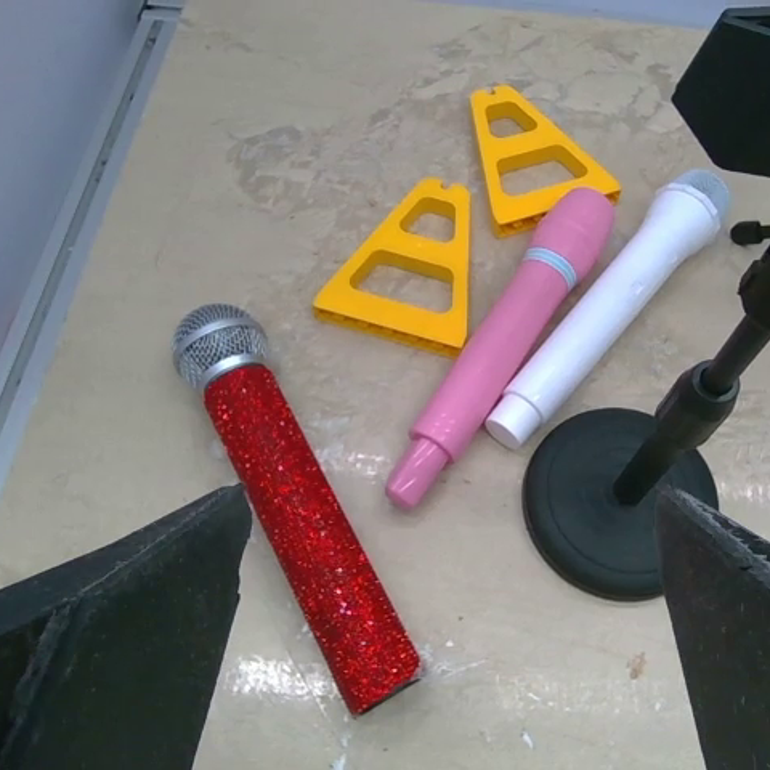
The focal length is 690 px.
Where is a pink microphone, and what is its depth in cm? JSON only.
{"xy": [570, 236], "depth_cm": 42.5}
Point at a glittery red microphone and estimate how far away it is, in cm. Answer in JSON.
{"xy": [371, 656], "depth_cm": 30.8}
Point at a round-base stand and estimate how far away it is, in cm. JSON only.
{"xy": [594, 536], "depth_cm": 36.5}
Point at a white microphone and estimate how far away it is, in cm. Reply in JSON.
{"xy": [684, 223], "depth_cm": 43.9}
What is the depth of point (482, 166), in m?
0.50
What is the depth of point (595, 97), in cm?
54.5
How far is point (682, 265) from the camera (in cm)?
47.4
